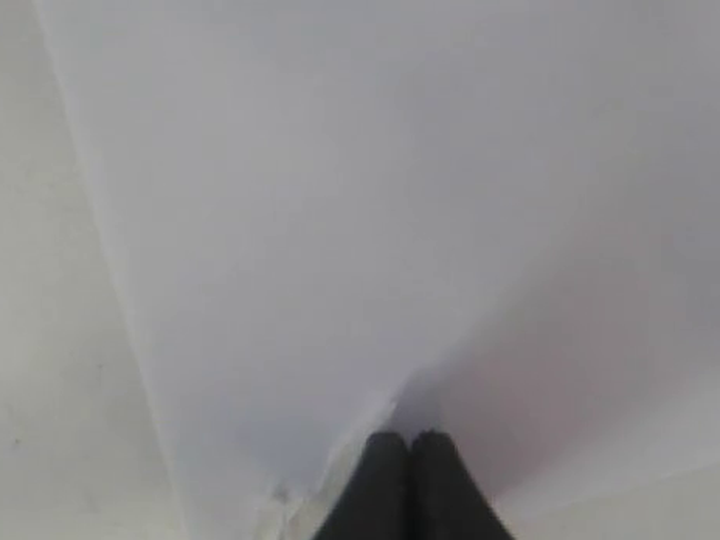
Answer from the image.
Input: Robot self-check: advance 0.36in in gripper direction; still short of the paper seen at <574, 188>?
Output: yes
